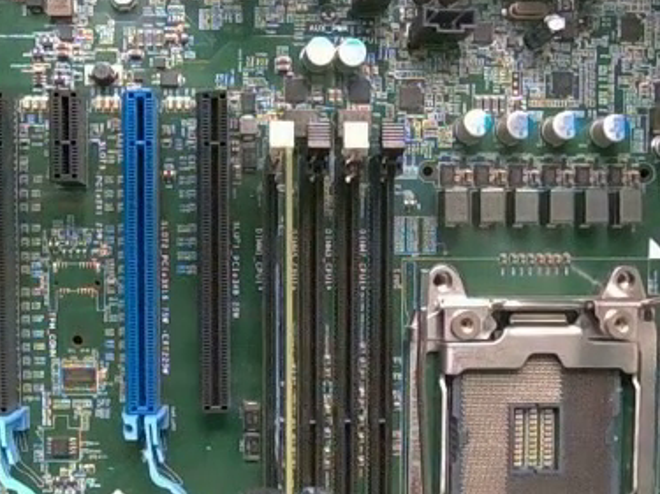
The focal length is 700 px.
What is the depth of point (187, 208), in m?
0.20
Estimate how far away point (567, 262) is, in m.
0.21
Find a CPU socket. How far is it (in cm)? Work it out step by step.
Pixel: (546, 378)
Edges: (440, 435), (655, 432)
Size in the image = sqrt((655 - 440)^2 + (435 - 432)^2) = 215 px
True size: about 6.7 cm
Depth = focal length * true size / size in the image = 700 * 6.7 / 215 = 21.8 cm
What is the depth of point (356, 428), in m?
0.20
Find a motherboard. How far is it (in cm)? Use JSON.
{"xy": [233, 225], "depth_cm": 20.4}
